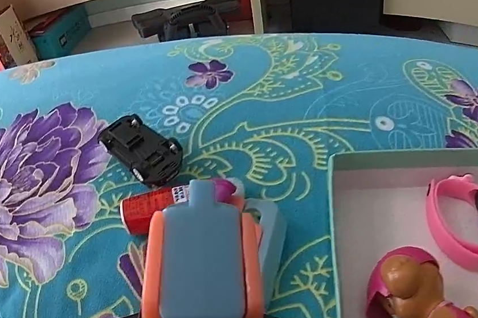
Operator: Moving the black toy car toward the pink watch: up or down, as seen in the picture?
Robot: down
Operator: When the black toy car is moved to the pink watch, does it go right or left in the photo?
Robot: right
Operator: If the gripper fingers can only open to 2 inches, is the black toy car too wide to fit between them? Return a boolean.
Robot: false
Operator: Quick one: is the pink watch farther from the lens than the black toy car, or closer?
Robot: closer
